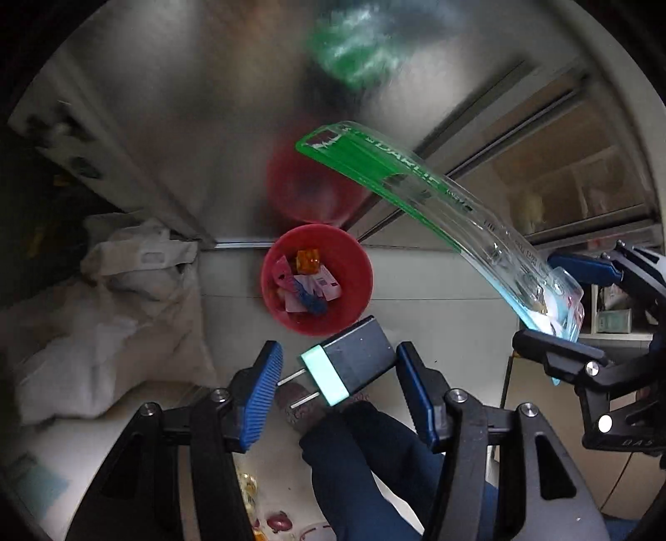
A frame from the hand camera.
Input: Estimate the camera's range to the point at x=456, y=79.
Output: 11.9 cm.
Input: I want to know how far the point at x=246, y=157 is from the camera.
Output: 23.0 cm.
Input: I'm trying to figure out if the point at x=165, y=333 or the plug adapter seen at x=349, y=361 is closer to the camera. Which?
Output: The plug adapter seen at x=349, y=361.
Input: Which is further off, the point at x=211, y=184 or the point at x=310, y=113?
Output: The point at x=211, y=184.
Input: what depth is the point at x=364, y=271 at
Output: 51.5 cm.
